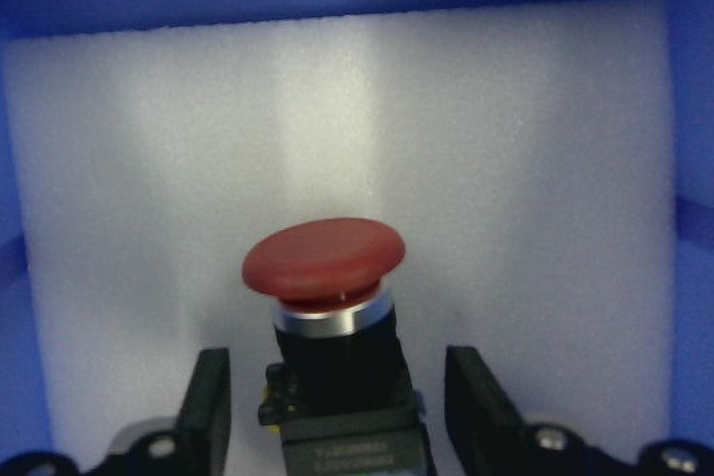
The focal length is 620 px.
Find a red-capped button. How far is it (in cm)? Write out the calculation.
Location: (325, 262)
Edges: (242, 265), (398, 265)
Apparent size = 398 - 242 = 156 px
True size ≈ 3.7 cm
Depth = focal length × true size / apparent size = 620 × 3.7 / 156 = 14.7 cm
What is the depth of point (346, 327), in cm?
13.9
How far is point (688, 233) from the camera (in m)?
0.161
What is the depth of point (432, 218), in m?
0.171
